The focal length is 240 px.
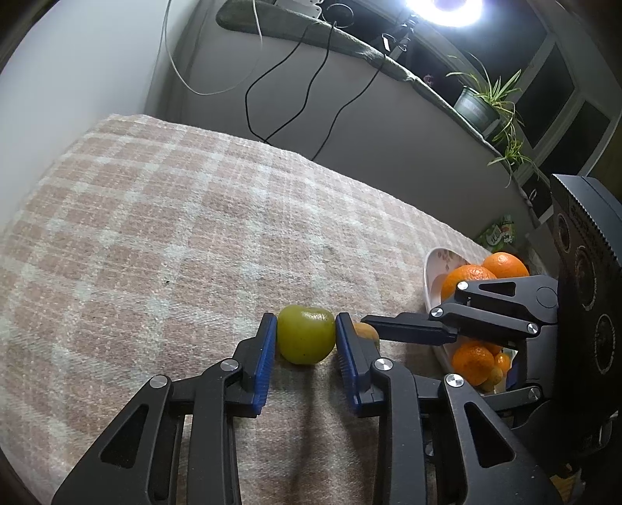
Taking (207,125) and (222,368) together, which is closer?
(222,368)

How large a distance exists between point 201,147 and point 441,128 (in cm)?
57.7

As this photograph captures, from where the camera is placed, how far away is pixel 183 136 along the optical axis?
7.61 inches

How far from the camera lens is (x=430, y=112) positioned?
17.45 inches

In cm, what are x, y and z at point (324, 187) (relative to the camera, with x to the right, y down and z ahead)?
(1.9, -7.5, 24.3)

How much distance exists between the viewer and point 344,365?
89mm

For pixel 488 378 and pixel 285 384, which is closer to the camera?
pixel 285 384

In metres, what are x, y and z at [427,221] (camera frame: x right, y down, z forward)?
(0.185, -0.057, 0.329)

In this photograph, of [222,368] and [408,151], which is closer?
[222,368]

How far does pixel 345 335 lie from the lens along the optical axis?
10.1 cm

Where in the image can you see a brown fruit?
(367, 332)

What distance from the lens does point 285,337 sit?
11.4cm

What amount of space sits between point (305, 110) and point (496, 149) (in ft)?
1.941

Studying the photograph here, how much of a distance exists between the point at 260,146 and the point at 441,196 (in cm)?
65.2

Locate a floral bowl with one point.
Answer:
(429,279)

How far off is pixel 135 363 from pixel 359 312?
14.3 cm

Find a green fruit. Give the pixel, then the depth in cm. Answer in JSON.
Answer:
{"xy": [305, 334], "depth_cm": 11.2}

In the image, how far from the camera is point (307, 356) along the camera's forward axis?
113 millimetres

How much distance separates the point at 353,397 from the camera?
2.78 inches

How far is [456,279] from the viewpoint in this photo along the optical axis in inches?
6.76
